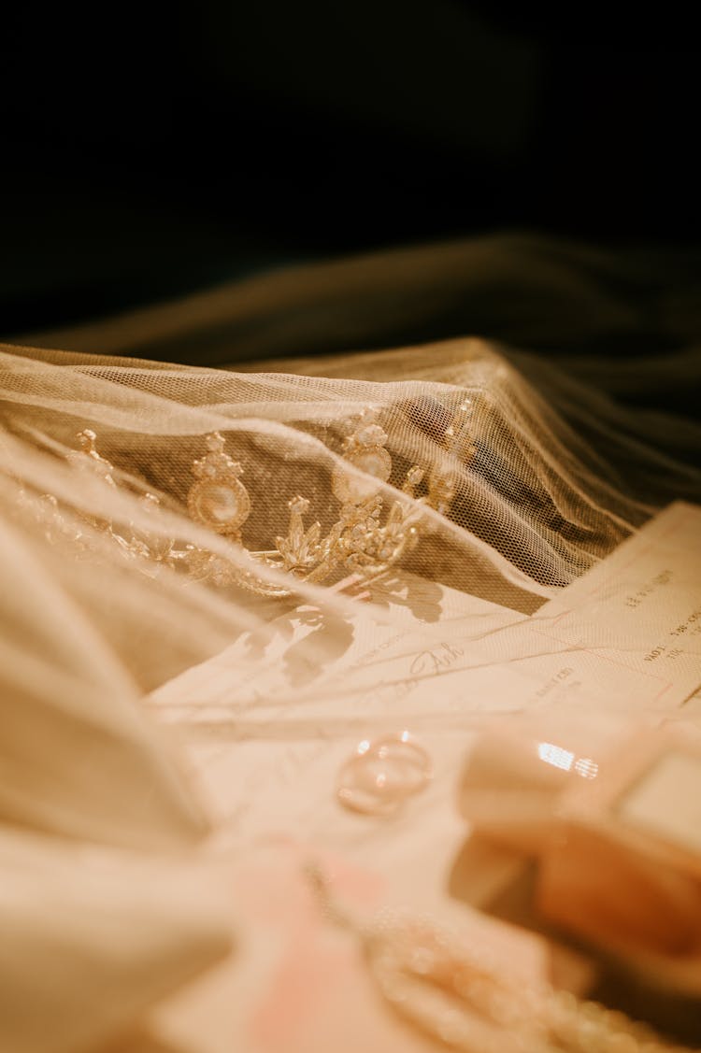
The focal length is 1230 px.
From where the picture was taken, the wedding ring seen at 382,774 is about 0.247 m away.
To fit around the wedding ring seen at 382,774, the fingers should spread 0.020 m.
